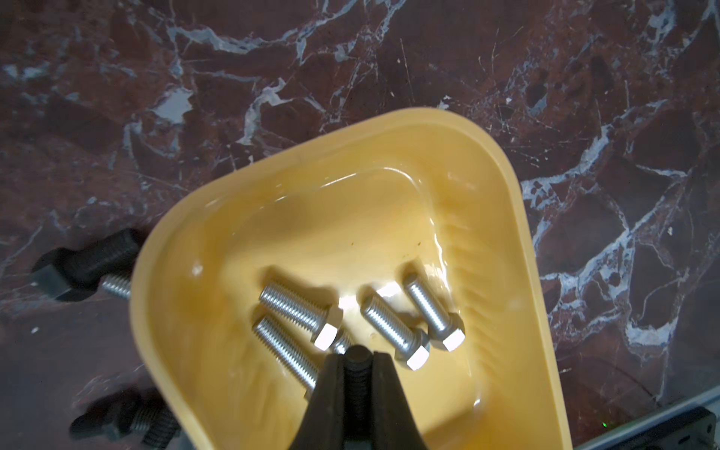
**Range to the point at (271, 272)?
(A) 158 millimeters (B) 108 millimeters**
A

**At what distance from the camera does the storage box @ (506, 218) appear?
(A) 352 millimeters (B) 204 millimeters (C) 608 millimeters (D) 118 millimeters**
D

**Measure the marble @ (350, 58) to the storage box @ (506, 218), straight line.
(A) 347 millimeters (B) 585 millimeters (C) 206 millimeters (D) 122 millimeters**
D

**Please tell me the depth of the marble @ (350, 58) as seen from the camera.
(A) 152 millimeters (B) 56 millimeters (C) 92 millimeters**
A

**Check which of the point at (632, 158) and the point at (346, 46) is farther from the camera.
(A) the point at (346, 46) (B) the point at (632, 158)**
B

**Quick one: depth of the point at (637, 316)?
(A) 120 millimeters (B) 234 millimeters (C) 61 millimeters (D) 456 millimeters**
B

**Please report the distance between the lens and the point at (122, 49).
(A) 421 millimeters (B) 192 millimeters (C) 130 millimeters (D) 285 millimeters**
C

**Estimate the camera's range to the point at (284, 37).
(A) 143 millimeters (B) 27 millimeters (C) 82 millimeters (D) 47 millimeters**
A

